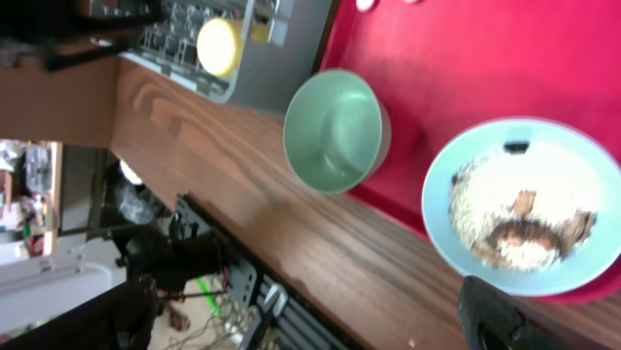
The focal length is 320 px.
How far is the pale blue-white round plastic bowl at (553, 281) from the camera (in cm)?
22.8
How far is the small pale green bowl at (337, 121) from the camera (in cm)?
33.8
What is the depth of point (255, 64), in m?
0.326
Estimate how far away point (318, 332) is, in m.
0.375
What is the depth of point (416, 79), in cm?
30.0
